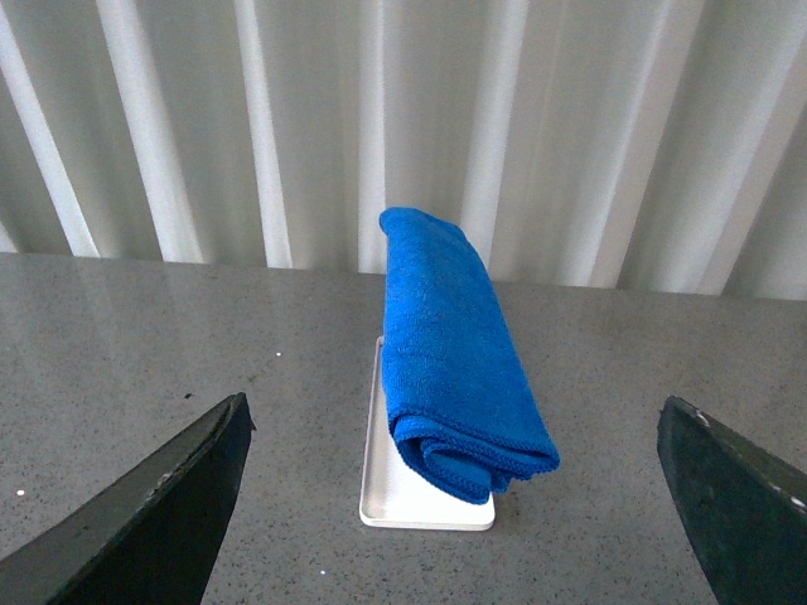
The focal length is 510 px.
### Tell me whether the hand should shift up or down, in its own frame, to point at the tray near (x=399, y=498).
down

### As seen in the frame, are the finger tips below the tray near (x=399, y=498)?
no

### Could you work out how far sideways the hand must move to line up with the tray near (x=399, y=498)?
left: 0.5 inches

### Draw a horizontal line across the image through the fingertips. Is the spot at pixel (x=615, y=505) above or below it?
below

